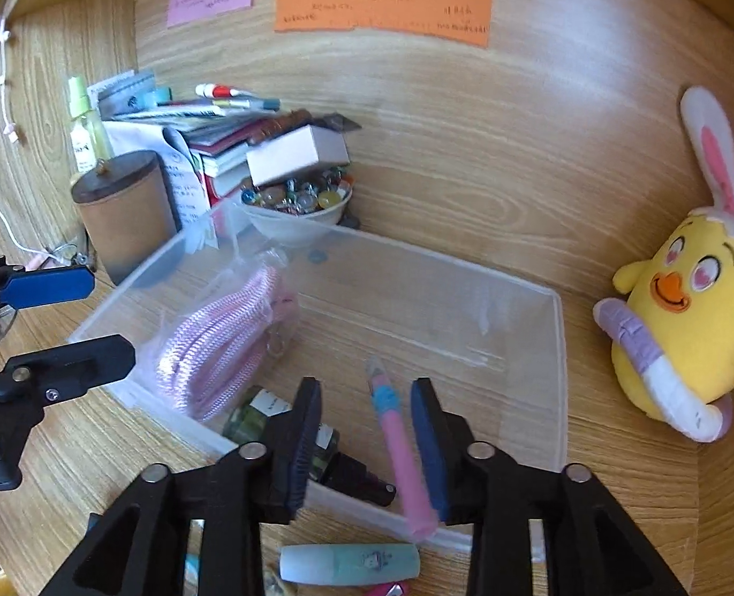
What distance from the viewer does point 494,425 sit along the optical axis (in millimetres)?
201

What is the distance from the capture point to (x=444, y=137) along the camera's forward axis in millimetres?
274

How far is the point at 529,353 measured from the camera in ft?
0.667

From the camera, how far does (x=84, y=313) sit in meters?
0.241

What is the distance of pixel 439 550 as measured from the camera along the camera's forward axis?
0.467 ft

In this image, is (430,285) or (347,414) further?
(430,285)

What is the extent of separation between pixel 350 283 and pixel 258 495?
0.200 meters

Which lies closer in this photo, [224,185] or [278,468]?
[278,468]

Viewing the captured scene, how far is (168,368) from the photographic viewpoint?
13.8 centimetres

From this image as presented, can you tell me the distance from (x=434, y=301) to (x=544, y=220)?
0.511 feet

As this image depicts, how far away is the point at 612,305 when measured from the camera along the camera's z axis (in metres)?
0.211

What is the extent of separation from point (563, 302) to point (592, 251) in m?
0.062

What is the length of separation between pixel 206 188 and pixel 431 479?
0.299 meters

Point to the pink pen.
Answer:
[402, 456]

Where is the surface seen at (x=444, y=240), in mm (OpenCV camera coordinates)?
(82, -61, 341)

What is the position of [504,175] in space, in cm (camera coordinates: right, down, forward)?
(12.8, -11.4, 27.5)

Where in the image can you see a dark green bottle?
(263,418)

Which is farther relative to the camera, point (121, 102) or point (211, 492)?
point (121, 102)

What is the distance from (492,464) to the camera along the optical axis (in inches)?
2.70
